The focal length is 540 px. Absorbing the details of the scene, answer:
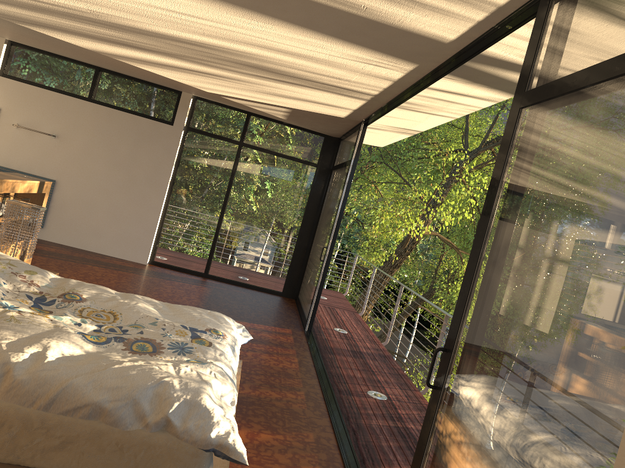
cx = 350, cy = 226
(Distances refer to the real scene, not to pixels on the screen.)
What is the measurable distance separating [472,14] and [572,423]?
6.15 feet

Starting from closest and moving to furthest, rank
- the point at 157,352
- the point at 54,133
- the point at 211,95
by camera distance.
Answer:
the point at 157,352 → the point at 211,95 → the point at 54,133

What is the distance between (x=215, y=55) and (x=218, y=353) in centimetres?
220

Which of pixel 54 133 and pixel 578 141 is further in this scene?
pixel 54 133

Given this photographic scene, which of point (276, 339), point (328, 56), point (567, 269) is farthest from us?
point (276, 339)

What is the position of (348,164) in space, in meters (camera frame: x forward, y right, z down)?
(6.32, -0.02, -0.72)

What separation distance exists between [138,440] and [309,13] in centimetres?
209

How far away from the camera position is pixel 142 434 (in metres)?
1.93

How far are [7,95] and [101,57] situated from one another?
3391 millimetres

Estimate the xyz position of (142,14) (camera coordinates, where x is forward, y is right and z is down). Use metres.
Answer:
(3.07, -1.18, -1.21)

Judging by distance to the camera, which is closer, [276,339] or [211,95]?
[276,339]

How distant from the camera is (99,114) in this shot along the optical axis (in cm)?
736

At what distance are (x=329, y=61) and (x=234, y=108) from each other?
4406 millimetres

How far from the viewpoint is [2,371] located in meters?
1.90

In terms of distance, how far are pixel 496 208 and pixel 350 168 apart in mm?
4160

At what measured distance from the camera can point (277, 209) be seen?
26.0ft

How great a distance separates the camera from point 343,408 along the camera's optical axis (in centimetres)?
403

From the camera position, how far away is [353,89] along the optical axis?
4.47 meters

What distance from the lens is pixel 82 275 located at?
234 inches

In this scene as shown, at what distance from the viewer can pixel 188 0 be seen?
2.75 metres

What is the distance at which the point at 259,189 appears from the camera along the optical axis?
786 centimetres

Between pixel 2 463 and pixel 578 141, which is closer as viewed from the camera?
pixel 578 141

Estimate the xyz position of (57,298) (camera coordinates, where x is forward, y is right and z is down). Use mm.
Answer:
(2782, -1512, 377)
